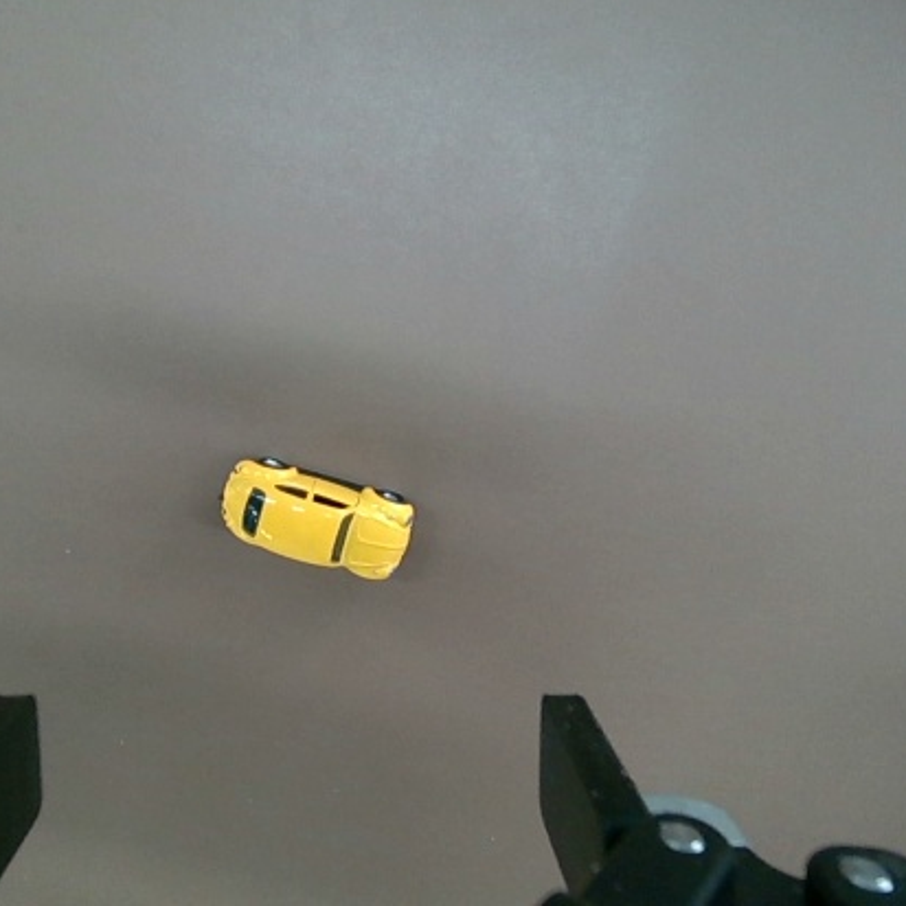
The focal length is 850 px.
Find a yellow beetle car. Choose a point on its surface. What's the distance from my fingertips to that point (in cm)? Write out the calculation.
Where the fingertips would meet: at (293, 710), depth ≈ 16.4 cm
Yellow beetle car: at (308, 516), depth ≈ 45.2 cm
Forward = object depth − fingertip depth = 45.2 − 16.4 = 28.8 cm
Right of the fingertips ≈ -1.0 cm
Down from the fingertips ≈ 0.5 cm
Straight-line distance = √(forward² + right² + down²) = √(28.8² + (-1.0)² + 0.5²) = 28.8 cm
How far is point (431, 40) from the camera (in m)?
0.441
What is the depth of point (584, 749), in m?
0.127
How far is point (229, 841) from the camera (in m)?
0.527
